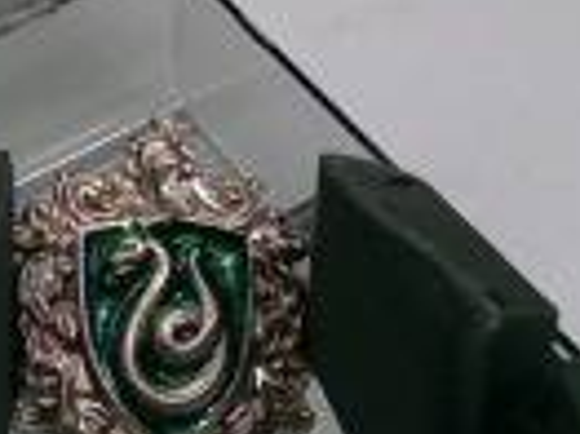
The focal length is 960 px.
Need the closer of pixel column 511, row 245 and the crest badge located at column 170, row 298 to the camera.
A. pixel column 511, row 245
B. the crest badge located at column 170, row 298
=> B. the crest badge located at column 170, row 298
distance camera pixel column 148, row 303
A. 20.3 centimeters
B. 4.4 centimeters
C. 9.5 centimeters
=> C. 9.5 centimeters
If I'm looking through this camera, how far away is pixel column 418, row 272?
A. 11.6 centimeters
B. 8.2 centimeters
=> B. 8.2 centimeters
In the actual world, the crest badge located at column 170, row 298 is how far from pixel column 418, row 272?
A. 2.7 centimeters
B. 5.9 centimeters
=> A. 2.7 centimeters
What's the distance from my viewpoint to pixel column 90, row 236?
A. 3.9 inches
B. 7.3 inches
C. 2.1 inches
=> A. 3.9 inches
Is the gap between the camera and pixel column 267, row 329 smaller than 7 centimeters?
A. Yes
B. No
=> B. No
